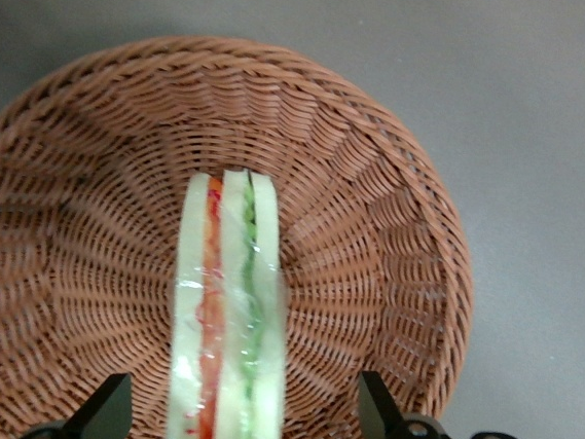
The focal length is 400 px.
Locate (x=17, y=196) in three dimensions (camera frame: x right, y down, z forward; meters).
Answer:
(-0.152, -0.013, 0.223)

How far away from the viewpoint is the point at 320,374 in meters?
0.267

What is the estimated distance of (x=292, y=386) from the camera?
0.881ft

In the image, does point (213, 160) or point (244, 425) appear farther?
point (213, 160)

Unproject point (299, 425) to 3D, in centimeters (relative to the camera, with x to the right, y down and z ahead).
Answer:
(0.5, 14.3, 27.5)

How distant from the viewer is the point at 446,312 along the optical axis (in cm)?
21.6

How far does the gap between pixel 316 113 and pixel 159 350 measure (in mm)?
181

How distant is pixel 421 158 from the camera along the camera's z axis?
202 mm

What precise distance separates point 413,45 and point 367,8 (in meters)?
0.036

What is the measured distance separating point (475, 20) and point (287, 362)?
0.250 m

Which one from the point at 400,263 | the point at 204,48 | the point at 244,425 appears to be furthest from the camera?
the point at 400,263

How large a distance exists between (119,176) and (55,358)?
0.125 meters

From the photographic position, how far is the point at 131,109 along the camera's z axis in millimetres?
221

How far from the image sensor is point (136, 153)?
0.242 m

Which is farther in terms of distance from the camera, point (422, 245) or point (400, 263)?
point (400, 263)

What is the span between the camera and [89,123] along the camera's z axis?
0.714 ft

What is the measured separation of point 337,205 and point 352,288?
5.5 cm

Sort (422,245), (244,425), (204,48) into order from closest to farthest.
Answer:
1. (244,425)
2. (204,48)
3. (422,245)

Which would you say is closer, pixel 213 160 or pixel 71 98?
pixel 71 98

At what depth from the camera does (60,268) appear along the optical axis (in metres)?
0.253

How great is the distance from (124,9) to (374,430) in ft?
0.847

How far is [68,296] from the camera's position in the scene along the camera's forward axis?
25.6 cm

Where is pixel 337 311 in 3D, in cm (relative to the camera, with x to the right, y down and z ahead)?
(2.9, 5.9, 25.8)
